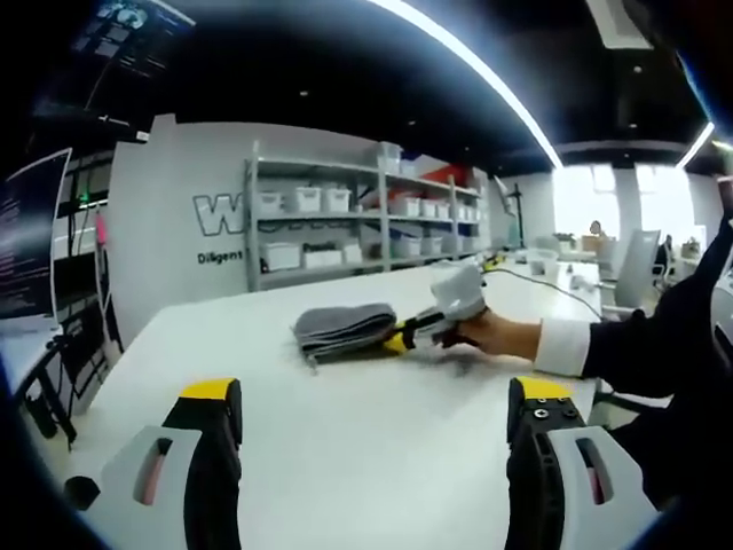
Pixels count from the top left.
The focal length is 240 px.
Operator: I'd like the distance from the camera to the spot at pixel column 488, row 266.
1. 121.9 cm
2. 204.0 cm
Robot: 1
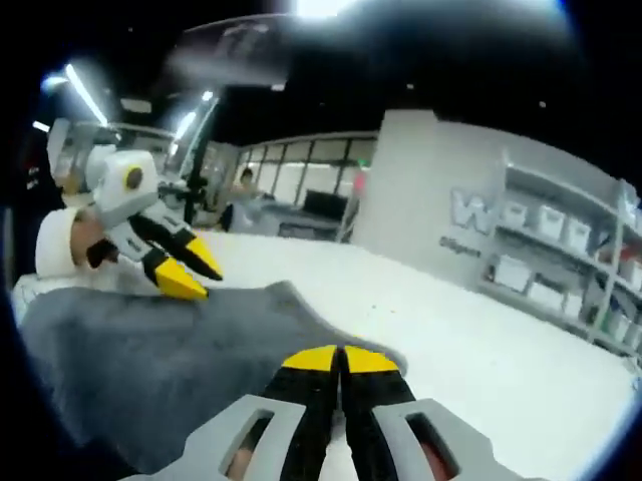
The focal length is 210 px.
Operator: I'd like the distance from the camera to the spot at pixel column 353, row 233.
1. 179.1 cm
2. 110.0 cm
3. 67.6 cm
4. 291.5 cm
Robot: 4
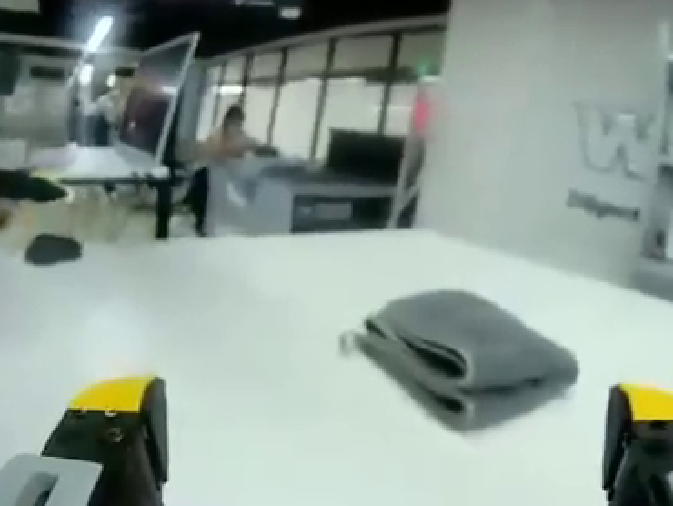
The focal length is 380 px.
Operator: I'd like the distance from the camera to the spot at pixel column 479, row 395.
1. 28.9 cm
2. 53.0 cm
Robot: 1
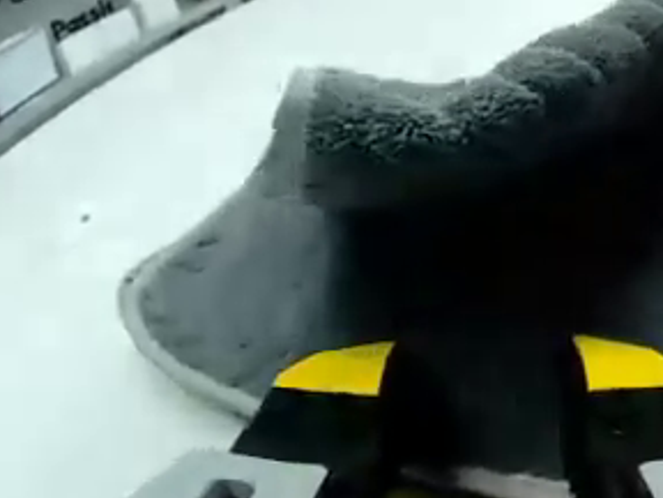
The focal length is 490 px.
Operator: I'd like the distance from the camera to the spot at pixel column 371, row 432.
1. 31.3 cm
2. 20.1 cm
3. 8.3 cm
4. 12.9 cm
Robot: 3
